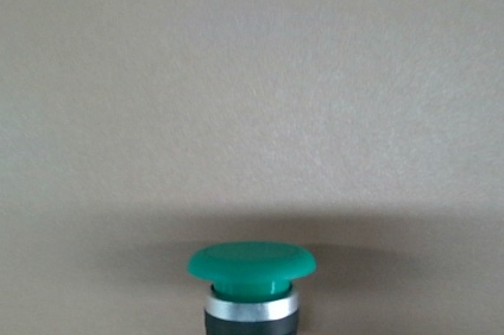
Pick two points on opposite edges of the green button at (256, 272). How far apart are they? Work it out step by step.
Actual size ≈ 4.0 cm
Opposite edges: (189, 272), (313, 272)
Size in the image = 313 - 189 = 124 px
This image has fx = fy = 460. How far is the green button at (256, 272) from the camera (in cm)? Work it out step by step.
Depth = focal length * actual size / size in the image = 460 * 4.0 / 124 = 14.8 cm
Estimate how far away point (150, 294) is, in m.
0.18
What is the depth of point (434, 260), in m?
0.17
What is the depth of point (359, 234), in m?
0.17
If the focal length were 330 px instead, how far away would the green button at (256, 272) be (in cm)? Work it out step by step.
Depth = focal length * actual size / size in the image = 330 * 4.0 / 124 = 10.6 cm
